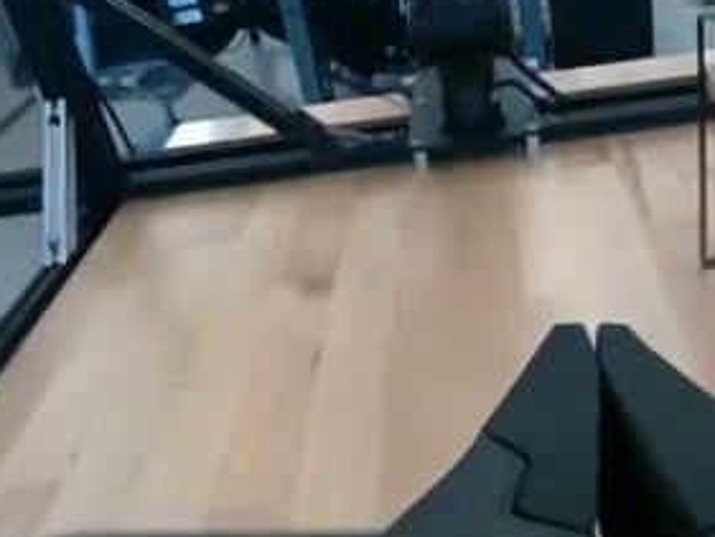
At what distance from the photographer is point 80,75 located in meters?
0.790

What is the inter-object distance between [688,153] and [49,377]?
540 millimetres

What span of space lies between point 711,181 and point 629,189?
0.068 m

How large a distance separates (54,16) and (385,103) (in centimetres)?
34.3

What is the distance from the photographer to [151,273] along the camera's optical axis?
0.719m

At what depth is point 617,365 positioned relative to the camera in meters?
0.091

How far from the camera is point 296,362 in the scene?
567 mm

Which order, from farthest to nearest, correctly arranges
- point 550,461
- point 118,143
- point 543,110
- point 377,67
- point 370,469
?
1. point 377,67
2. point 118,143
3. point 543,110
4. point 370,469
5. point 550,461

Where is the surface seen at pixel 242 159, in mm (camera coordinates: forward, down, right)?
(841, -109, -108)

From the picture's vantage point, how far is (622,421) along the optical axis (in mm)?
81

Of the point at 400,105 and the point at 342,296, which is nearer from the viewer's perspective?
the point at 342,296

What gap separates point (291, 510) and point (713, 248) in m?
0.345

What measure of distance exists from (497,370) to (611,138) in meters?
0.341

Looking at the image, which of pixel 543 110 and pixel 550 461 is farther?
pixel 543 110

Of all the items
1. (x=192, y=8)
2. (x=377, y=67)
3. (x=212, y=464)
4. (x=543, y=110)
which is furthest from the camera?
(x=377, y=67)

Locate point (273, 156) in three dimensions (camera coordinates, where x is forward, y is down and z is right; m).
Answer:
(0.832, -0.111, -0.078)

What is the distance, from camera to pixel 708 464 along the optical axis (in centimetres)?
6.5

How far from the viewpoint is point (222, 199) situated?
2.665 ft

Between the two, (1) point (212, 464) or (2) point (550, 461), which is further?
(1) point (212, 464)

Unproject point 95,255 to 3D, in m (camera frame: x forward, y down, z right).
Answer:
(0.769, -0.012, -0.222)

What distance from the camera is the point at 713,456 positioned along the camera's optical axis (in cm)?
6.7

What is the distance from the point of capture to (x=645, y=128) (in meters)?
0.753

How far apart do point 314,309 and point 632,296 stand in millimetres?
230
